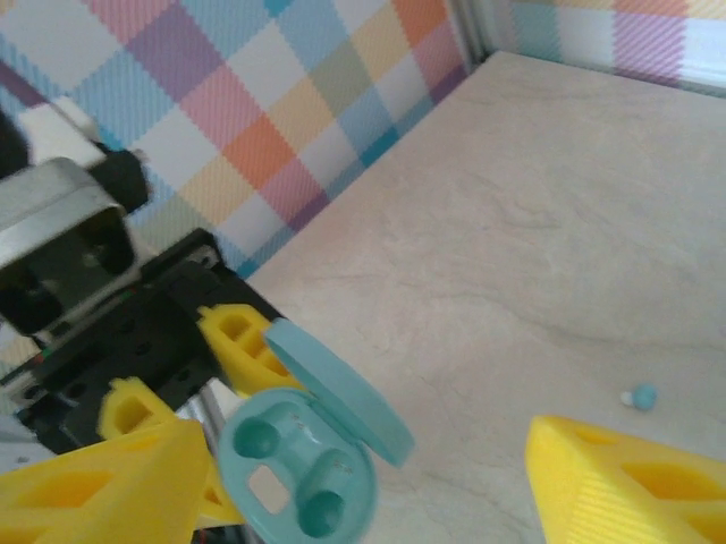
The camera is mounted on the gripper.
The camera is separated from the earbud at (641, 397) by 37.5 cm.
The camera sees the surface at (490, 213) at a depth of 57.2 cm.
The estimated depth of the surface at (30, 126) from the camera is 14.1 cm.
